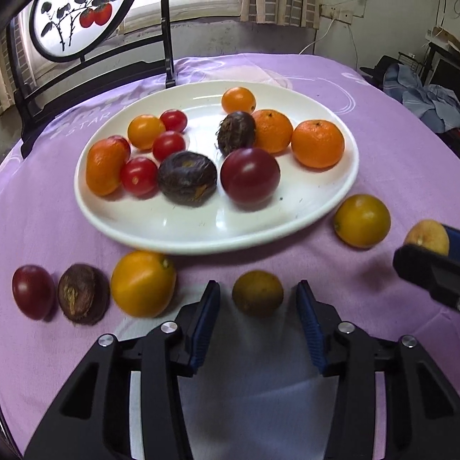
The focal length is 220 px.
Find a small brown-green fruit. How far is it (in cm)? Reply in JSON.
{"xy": [257, 292], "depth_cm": 10.7}
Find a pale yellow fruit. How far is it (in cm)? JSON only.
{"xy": [425, 235], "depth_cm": 7.8}
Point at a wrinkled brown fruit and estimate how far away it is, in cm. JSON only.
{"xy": [82, 293], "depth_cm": 9.8}
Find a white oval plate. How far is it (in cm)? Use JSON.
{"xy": [176, 226], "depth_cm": 13.9}
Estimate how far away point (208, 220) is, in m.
0.144
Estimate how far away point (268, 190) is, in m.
0.135
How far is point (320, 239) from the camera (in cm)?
14.9
